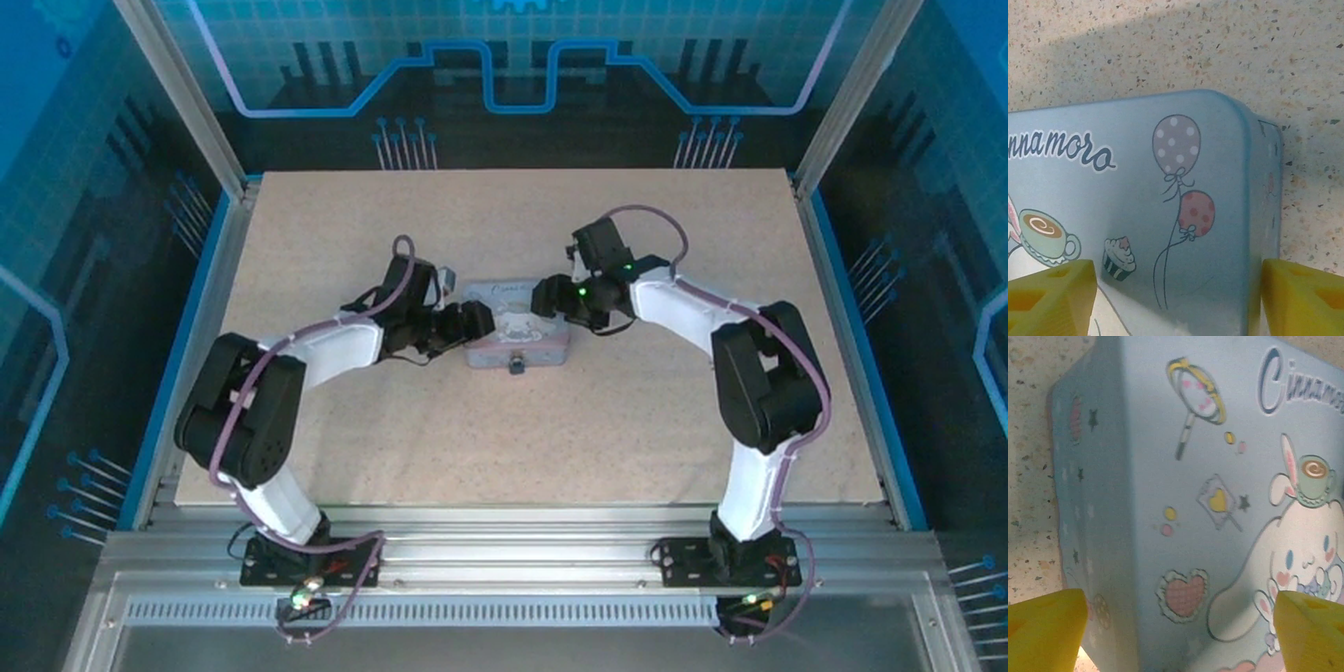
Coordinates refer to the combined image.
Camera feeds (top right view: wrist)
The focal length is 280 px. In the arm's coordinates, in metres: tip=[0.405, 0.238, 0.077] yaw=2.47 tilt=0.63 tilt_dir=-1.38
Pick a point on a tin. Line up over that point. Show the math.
Tin: at (1123, 211)
Going straight down, the gripper lands at: (1176, 272)
Gap right in the image ≈ -0.012 m
Gap up in the image ≈ 0.022 m
Image right, in the arm's axes = (cos(yaw), sin(yaw)) = (cos(2.47), sin(2.47)) = (-0.783, 0.622)
Image up, in the arm's axes = (-sin(yaw), cos(yaw)) = (-0.622, -0.783)
Move = gap right · image right + gap up · image up = -0.012 · (-0.783, 0.622) + 0.022 · (-0.622, -0.783) = (-0.004, -0.025) m
Goal = tip + move = (0.405, 0.238) + (-0.004, -0.025) = (0.401, 0.213) m
Distance to move = √((-0.004)² + (-0.025)²) = 0.025 m
Lined up already (within 0.02 m)? 0.025 ≥ 0.02, so no
